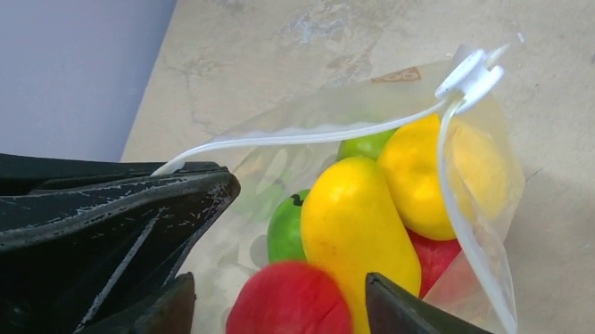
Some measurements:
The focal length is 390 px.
**Question:** How far ahead of the fingertips is the yellow fruit at [355, 240], measured along the gripper's pointing direction (millimeters)?
**Answer:** 51

**Question:** is the yellow fruit at [355, 240] on the gripper's right side
(yes/no)
**Answer:** yes

**Question:** What's the depth to the red fruit at [437, 251] (millimeters)?
**Answer:** 235

**Question:** left or right for the red fruit at [437, 251]
**Answer:** right

